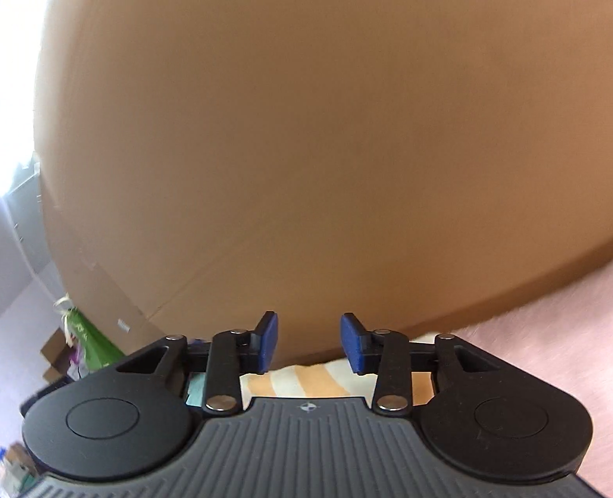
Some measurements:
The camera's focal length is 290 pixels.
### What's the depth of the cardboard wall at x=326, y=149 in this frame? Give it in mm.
147 millimetres

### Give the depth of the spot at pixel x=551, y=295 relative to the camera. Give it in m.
0.154 metres

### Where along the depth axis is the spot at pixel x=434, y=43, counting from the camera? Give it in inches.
3.7 inches

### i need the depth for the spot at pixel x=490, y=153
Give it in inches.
4.7 inches

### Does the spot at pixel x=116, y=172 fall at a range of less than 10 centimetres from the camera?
No

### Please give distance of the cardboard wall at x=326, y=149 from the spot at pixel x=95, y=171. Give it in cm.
23.7 centimetres

